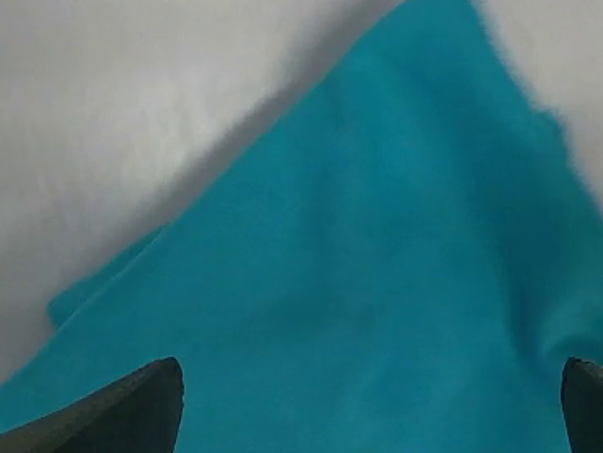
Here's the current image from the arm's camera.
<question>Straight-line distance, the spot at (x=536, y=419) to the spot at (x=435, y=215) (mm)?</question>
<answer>Approximately 92 millimetres</answer>
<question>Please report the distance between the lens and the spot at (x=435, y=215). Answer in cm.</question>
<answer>Approximately 22.7 centimetres</answer>
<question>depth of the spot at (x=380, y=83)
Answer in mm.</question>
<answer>Approximately 215 millimetres</answer>
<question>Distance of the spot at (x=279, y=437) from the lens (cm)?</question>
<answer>Approximately 21.5 centimetres</answer>
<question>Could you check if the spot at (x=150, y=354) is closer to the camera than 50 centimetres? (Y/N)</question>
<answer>Y</answer>
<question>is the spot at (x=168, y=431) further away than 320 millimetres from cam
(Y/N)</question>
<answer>N</answer>
